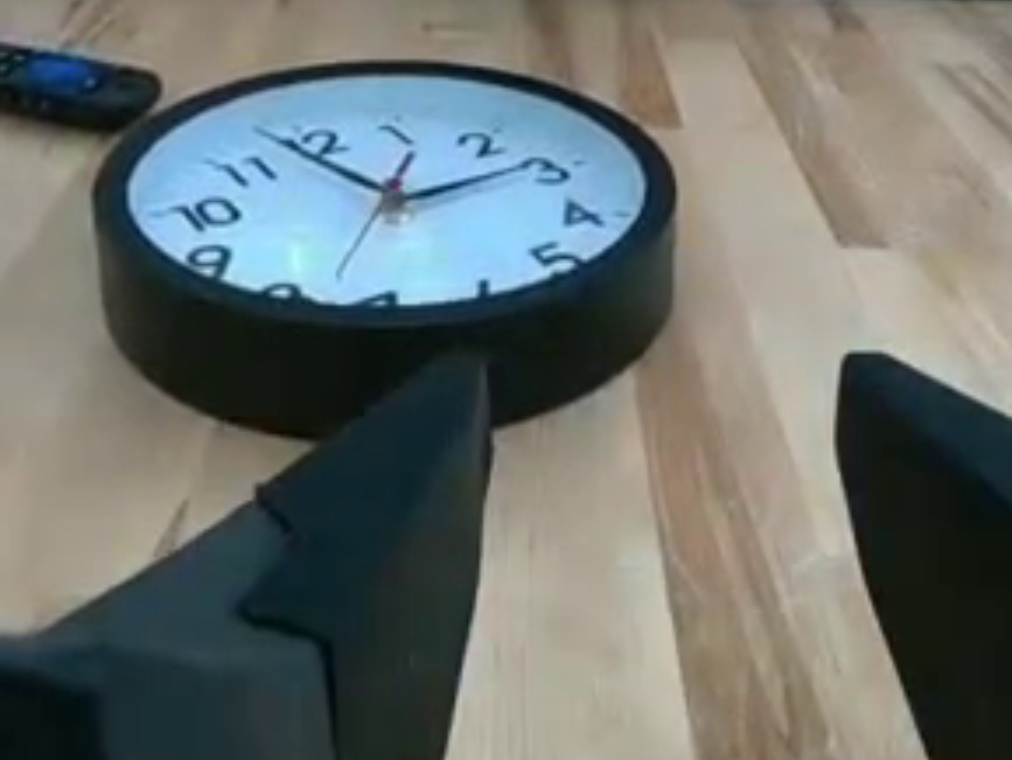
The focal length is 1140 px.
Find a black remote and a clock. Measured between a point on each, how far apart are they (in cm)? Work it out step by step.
Black remote: at (50, 85), depth ≈ 56.3 cm
Clock: at (369, 218), depth ≈ 41.6 cm
Difference across the image ≈ 19.7 cm
Depth difference = 56.3 - 41.6 = 14.7 cm
Distance = √(difference across the image² + depth difference²) = √(19.7² + 14.7²) = 24.6 cm
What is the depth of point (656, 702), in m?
0.292
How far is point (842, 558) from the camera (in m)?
0.347
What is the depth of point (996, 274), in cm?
51.3
